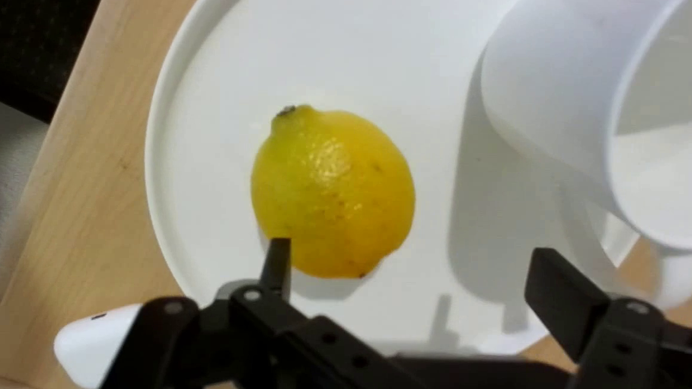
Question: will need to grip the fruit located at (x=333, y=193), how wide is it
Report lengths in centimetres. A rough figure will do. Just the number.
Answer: 7

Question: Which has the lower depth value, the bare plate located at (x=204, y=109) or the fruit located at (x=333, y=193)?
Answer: fruit

